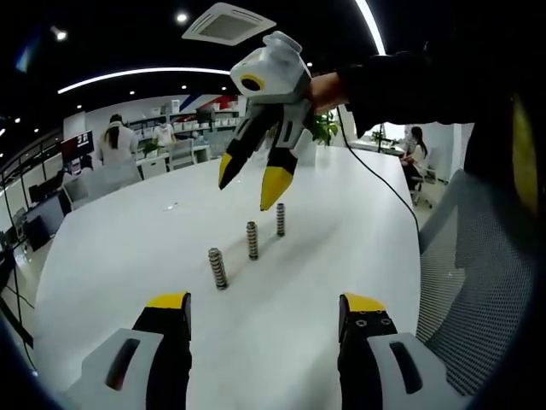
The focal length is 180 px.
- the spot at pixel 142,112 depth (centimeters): 380
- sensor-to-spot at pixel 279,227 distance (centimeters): 31
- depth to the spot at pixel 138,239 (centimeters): 31
